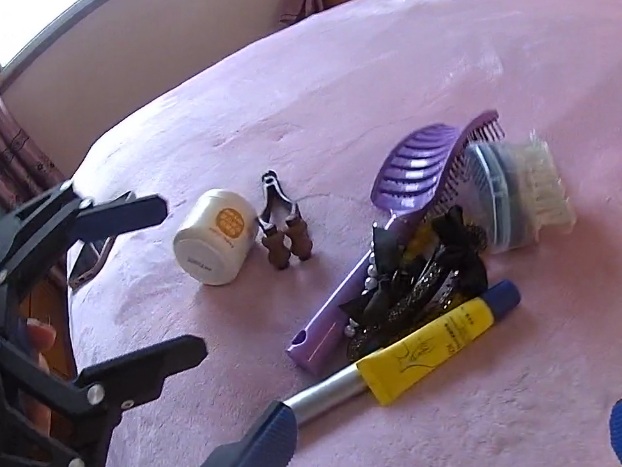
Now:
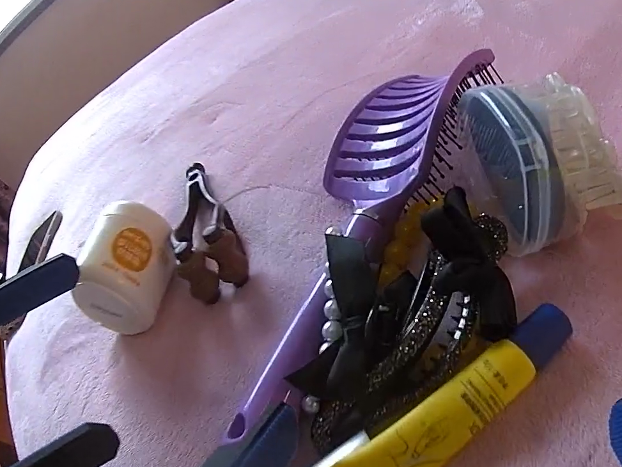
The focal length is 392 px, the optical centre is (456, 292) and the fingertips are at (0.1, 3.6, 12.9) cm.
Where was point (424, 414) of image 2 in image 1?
[420, 334]
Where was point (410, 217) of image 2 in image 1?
[427, 223]
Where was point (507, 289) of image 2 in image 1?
[483, 271]
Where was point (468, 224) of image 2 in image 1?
[461, 228]
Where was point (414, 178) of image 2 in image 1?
[432, 198]
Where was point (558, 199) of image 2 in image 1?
[517, 217]
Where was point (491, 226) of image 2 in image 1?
[476, 231]
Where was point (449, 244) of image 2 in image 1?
[447, 237]
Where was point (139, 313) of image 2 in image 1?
[228, 268]
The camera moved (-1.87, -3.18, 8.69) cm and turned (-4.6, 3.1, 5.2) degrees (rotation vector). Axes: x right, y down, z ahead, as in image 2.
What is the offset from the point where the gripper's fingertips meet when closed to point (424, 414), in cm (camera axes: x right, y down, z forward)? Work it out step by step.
Match in image 1: (420, 334)
Lens distortion: small
Corrected for the turn = (420, 334) rotated by (4.6, -3.1, -5.2) degrees = (401, 307)
Shift in y = 307 - 414 = -107 px
Pixels from centre = 307 - 292 = 15 px
Depth = (focal length * move down - pixels from centre * move ahead) / shift = (392 * (-3.18) - 15 * 8.69) / (-107) = (-1246.56 - 130.35) / (-107) = -1376.91 / (-107) = 12.9 cm
Right of the camera: about -1.1 cm
Down from the camera: about 4.2 cm
Offset = (right, down, depth) - fingertips = (-1.1, 4.2, 12.9) - (0.1, 3.6, 12.9) = (-1.2, 0.6, 0.0) cm
If I closed now, would that point be between the fingertips? yes
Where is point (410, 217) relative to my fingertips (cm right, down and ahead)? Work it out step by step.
Match in image 1: (427, 223)
Lens distortion: small
Corrected for the turn = (427, 223) rotated by (4.6, -3.1, -5.2) degrees = (397, 194)
Shift in y = 194 - 217 = -23 px
Pixels from centre = 194 - 292 = -98 px
Depth = (focal length * move down - pixels from centre * move ahead) / shift = (392 * (-3.18) - (-98) * 8.69) / (-23) = (-1246.56 - (-851.62)) / (-23) = -394.94 / (-23) = 17.2 cm
Right of the camera = (x - centre x) * depth / focal length = (410 - 456) * 17.2 / 392 = -2.0 cm
Down from the camera = (y - centre y) * depth / focal length = (217 - 292) * 17.2 / 392 = -3.3 cm
Offset = (right, down, depth) - fingertips = (-2.0, -3.3, 17.2) - (0.1, 3.6, 12.9) = (-2.1, -6.9, 4.3) cm
If I closed now, would that point be between the fingertips? no
